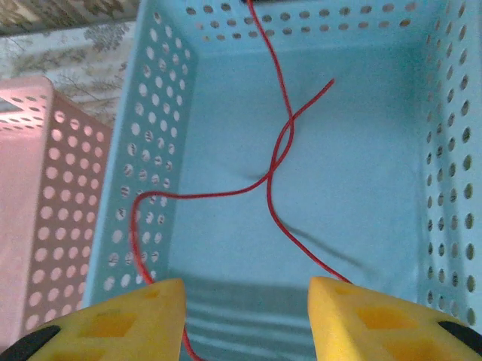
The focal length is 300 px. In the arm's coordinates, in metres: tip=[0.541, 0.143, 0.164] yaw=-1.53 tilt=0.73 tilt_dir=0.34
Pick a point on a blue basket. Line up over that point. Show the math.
Blue basket: pixel (144, 135)
Spot straight below the gripper: (292, 270)
Gap right in the picture ≈ -0.094 m
Gap up in the picture ≈ 0.098 m
Picture right, in the arm's axes = (cos(yaw), sin(yaw)) = (cos(-1.53), sin(-1.53)) = (0.041, -0.999)
Picture up, in the arm's axes = (-sin(yaw), cos(yaw)) = (0.999, 0.041)
Move = gap right · picture right + gap up · picture up = -0.094 · (0.041, -0.999) + 0.098 · (0.999, 0.041) = (0.094, 0.098) m
New position = tip + move = (0.541, 0.143) + (0.094, 0.098) = (0.635, 0.241) m
Length of the move = √(0.094² + 0.098²) = 0.136 m
Lined up before moving (within 0.02 m)? 0.136 ≥ 0.02, so no
